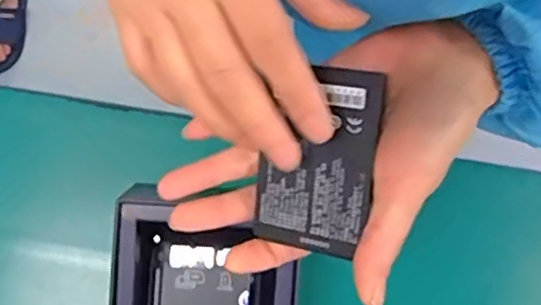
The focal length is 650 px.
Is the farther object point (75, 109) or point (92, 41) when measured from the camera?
point (92, 41)

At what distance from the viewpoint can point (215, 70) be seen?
259 millimetres

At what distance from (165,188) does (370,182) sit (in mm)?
102

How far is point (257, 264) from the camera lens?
324 millimetres

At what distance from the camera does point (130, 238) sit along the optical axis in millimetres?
383

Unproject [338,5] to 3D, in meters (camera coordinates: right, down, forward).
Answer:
(0.030, -0.065, 0.287)

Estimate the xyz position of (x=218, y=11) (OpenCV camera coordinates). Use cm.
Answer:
(-2.0, -5.5, 25.2)

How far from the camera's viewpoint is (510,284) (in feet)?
2.110

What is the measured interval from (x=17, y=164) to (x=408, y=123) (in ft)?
1.246

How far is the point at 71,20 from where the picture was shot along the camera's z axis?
4.181ft

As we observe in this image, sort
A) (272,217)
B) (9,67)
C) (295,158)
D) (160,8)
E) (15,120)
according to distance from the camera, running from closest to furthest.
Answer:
(160,8) < (295,158) < (272,217) < (15,120) < (9,67)

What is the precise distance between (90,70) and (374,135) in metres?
1.085

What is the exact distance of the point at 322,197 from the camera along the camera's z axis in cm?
31.1

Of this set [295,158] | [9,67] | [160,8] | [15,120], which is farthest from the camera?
[9,67]

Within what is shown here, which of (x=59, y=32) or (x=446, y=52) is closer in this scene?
(x=446, y=52)

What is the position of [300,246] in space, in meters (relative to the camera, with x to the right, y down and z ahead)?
(0.015, 0.046, 0.321)

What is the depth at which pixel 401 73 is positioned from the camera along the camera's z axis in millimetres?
302

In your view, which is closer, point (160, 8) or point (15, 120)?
point (160, 8)

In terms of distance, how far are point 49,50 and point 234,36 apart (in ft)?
3.650

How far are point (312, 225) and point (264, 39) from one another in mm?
103

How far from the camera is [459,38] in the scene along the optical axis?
0.300 meters

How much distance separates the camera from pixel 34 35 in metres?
1.259

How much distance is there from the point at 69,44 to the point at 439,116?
44.02 inches
